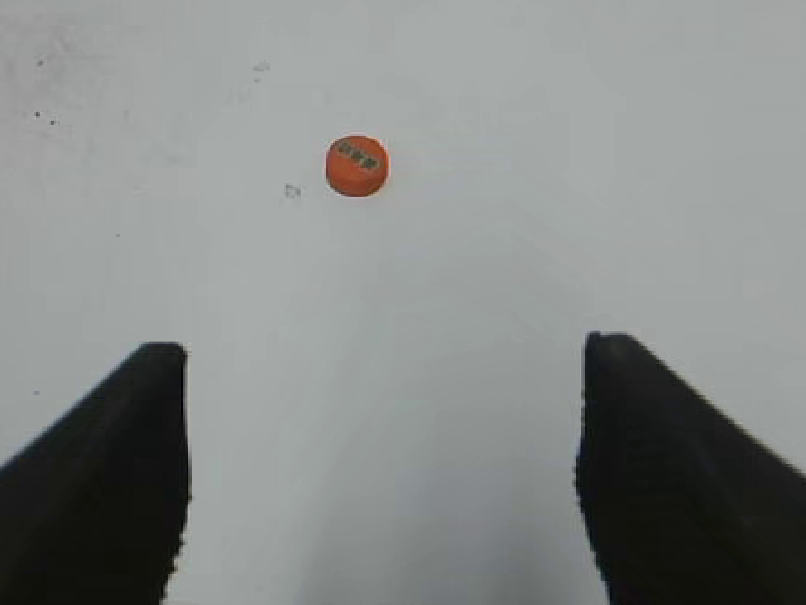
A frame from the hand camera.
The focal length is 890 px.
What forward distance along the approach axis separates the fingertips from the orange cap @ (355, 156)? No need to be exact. Roughly 28 centimeters ahead of the tips.
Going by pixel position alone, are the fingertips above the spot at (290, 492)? Yes.
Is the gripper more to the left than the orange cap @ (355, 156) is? no
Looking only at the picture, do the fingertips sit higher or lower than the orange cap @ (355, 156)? The fingertips are lower in the picture.
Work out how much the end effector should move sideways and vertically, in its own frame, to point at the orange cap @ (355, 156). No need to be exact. You'd move 1 centimeter left and 7 centimeters down.
